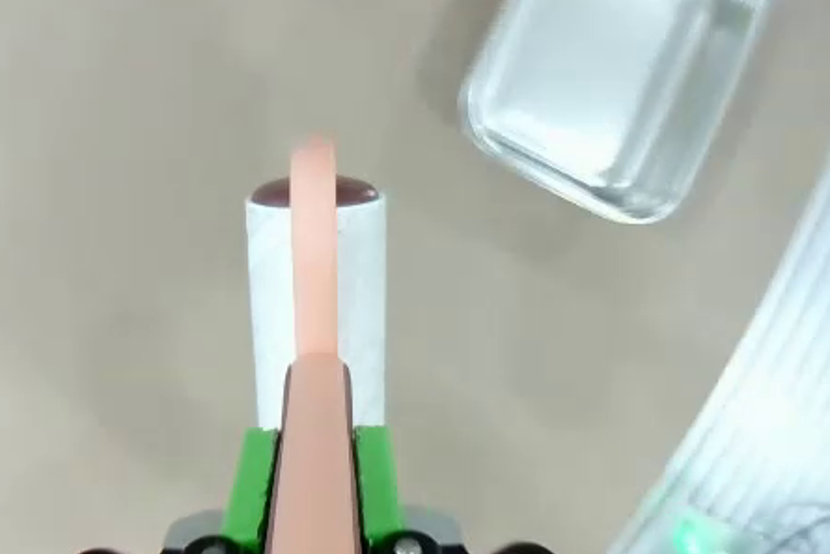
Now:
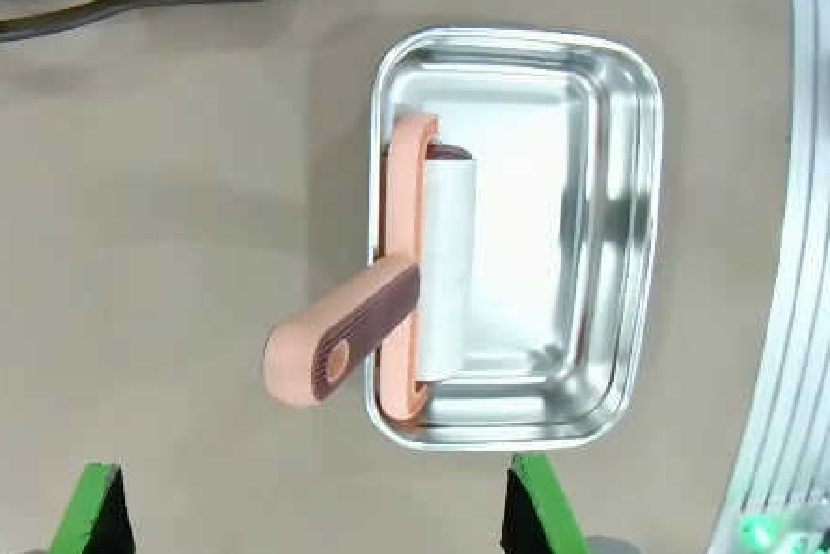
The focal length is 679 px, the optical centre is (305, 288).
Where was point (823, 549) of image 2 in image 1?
out of view
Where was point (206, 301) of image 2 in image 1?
[351, 2]
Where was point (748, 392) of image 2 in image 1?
[754, 312]
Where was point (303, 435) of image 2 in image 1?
[377, 151]
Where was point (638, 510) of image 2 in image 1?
[628, 377]
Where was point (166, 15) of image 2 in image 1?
out of view
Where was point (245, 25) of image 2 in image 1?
out of view
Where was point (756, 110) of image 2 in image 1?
[825, 74]
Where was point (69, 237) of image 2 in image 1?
out of view
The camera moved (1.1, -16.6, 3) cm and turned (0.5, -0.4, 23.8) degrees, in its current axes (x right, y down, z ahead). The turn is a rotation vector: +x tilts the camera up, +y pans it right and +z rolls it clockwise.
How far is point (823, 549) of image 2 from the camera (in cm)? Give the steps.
Same point in image 1: out of view, so can't triangulate
Estimated depth ≈ 49.8 cm
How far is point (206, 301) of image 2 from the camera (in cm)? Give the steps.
Same point in image 1: (351, 2)
Lens distortion: too large to triangulate
Estimated depth ≈ 34.2 cm
